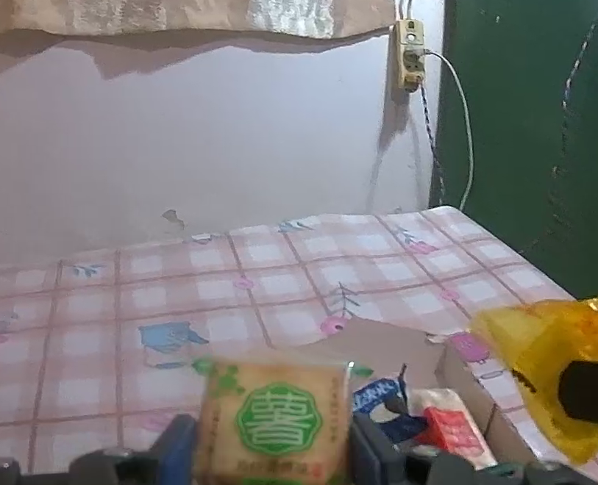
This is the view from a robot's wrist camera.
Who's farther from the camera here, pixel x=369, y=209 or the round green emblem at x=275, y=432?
Pixel x=369, y=209.
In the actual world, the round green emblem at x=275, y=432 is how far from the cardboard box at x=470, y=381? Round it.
About 11in.
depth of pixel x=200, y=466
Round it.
About 5in.
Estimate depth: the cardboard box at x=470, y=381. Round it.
About 14in.
